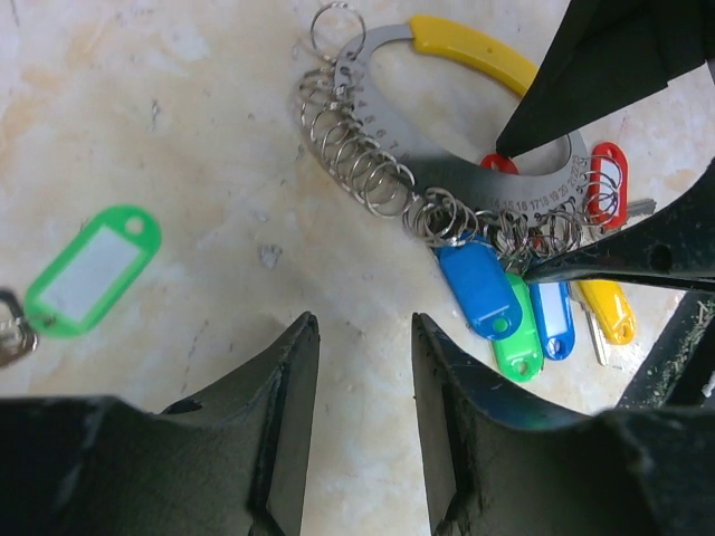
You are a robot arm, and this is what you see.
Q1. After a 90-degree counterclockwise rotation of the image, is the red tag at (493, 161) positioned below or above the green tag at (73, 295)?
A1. above

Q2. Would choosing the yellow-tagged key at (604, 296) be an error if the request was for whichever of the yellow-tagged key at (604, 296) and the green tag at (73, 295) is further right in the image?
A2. no

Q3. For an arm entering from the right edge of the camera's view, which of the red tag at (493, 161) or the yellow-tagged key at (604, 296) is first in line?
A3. the yellow-tagged key

